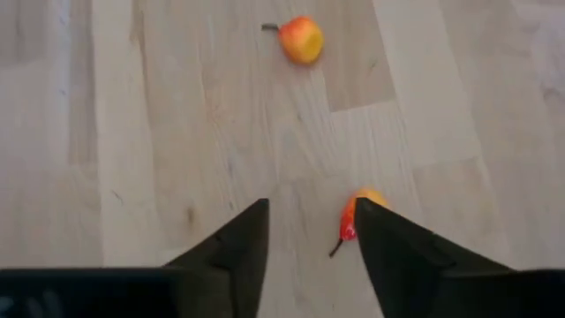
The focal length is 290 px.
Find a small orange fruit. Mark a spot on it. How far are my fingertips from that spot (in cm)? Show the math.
Where the fingertips would meet: at (311, 209), depth ≈ 10.9 cm
Small orange fruit: at (301, 35), depth ≈ 19.5 cm
Ahead = object depth - fingertip depth = 19.5 - 10.9 = 8.6 cm
Right of the fingertips ≈ 0.2 cm
Down from the fingertips ≈ -10.4 cm
Straight-line distance = √(ahead² + right² + down²) = √(8.6² + 0.2² + (-10.4)²) = 13.5 cm
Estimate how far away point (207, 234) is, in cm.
20.4
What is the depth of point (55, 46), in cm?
24.7
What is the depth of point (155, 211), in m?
0.21
